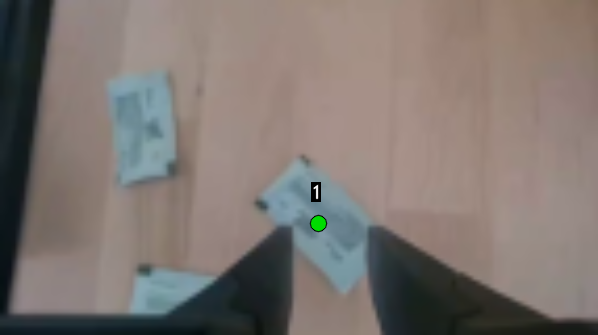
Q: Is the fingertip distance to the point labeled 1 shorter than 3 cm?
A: No
